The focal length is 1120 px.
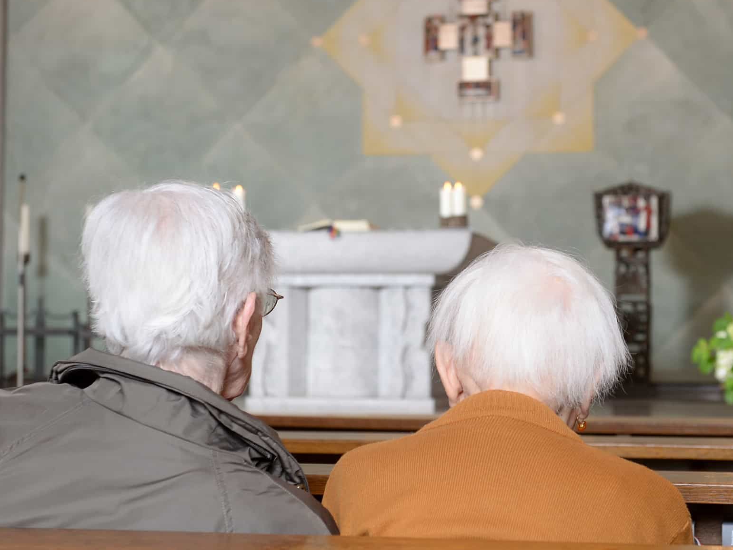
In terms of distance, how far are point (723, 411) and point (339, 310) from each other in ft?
8.86

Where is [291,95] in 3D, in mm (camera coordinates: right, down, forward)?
(-560, -1351, 8548)

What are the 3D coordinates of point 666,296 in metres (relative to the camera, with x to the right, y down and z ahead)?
(2.13, 0.15, 7.91)

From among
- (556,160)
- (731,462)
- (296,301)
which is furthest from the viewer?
(556,160)

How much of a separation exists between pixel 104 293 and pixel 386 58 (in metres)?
7.13

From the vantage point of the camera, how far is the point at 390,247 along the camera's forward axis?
452 cm

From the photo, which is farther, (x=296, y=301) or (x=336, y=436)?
(x=296, y=301)

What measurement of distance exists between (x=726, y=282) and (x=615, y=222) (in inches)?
46.4

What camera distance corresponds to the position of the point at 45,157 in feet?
29.2

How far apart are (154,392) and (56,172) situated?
7914 mm

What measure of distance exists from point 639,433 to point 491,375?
69.3 inches

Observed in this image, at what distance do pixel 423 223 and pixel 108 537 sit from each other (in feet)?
23.5

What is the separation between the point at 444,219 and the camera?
5.07m

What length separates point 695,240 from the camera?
787cm

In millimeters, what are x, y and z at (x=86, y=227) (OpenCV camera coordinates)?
(-365, -62, 1492)

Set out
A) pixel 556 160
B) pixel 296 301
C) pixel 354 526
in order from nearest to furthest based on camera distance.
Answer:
pixel 354 526
pixel 296 301
pixel 556 160

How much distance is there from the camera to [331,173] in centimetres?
845

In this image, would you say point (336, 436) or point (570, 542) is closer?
point (570, 542)

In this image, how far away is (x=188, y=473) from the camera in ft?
4.10

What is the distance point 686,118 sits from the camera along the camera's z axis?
7.89 m

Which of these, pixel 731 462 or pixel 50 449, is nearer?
pixel 50 449

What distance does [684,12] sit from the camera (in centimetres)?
798

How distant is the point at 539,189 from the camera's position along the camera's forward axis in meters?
8.09
